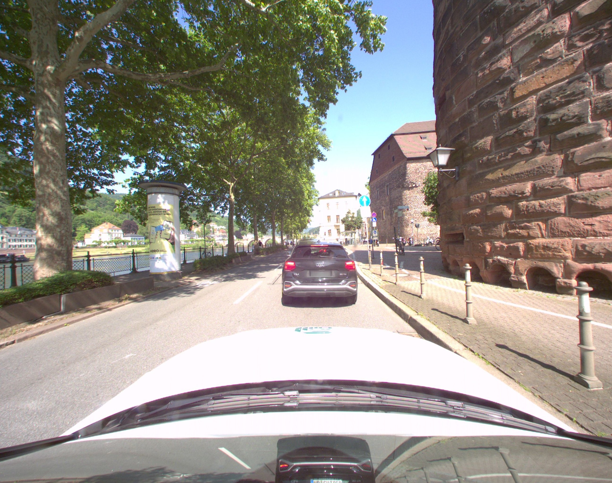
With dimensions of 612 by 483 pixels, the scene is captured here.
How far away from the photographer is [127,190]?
1885 centimetres

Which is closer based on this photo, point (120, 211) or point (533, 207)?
point (533, 207)

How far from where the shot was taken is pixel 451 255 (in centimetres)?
712

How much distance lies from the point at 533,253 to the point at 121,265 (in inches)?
639

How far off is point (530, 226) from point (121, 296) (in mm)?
10836

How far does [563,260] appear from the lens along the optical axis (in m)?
4.53

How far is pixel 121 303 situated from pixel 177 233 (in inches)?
183

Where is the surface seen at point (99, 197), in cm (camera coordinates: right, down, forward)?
(-1181, -235, 1283)

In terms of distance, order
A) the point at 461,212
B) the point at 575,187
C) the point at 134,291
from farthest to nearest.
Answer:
1. the point at 134,291
2. the point at 461,212
3. the point at 575,187

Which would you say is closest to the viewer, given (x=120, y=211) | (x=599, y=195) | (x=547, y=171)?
(x=599, y=195)

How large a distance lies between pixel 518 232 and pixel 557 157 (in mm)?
1561

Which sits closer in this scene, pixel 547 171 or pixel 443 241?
pixel 547 171

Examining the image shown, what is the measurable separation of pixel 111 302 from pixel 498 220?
33.9 feet

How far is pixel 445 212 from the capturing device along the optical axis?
740 cm

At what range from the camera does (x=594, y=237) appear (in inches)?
166

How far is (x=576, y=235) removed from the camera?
4.38 metres

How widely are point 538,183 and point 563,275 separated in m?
1.88

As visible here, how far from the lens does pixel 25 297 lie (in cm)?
469

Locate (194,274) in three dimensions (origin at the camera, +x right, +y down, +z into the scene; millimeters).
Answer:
(-5900, 1747, 11686)

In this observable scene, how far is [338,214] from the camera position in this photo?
68576 millimetres

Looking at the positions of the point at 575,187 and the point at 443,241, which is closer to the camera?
the point at 575,187

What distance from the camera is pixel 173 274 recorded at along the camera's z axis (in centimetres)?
1015

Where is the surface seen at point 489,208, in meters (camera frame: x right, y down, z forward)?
(4.40, -0.78, 5.62)
